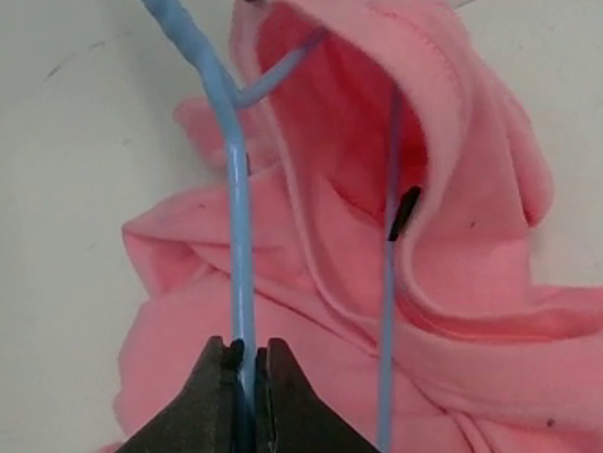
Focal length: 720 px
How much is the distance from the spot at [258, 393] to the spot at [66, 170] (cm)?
32.3
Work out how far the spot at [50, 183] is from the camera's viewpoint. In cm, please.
40.3
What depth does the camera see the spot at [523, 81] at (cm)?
34.8
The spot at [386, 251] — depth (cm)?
25.4
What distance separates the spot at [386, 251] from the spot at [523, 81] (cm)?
14.3
